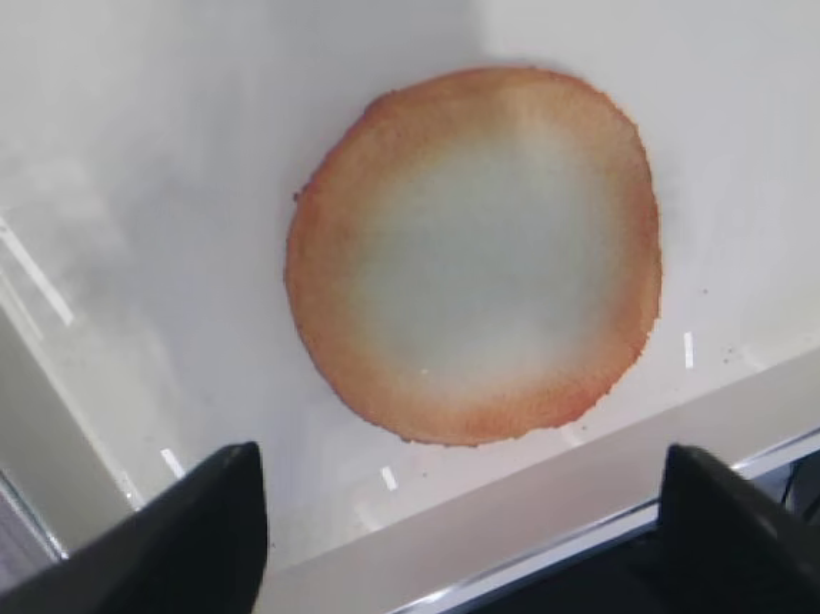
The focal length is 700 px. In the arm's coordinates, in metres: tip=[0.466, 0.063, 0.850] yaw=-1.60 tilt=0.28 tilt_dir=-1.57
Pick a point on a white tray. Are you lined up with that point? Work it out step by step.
White tray: pixel (166, 127)
Where the gripper would land: (397, 345)
Error right in the image ~ -0.046 m
Error up in the image ~ 0.053 m
Image right, in the arm's axes = (cos(yaw), sin(yaw)) = (cos(-1.60), sin(-1.60)) = (-0.029, -1.000)
Image up, in the arm's axes = (-sin(yaw), cos(yaw)) = (1.000, -0.029)
Move = error right * image right + error up * image up = -0.046 * (-0.029, -1.000) + 0.053 * (1.000, -0.029) = (0.054, 0.044) m
Goal = tip + move = (0.466, 0.063) + (0.054, 0.044) = (0.520, 0.107) m
Length of the move = sqrt(0.054**2 + 0.044**2) = 0.070 m
Lined up (within 0.02 m)? 0.070 >= 0.02, so no
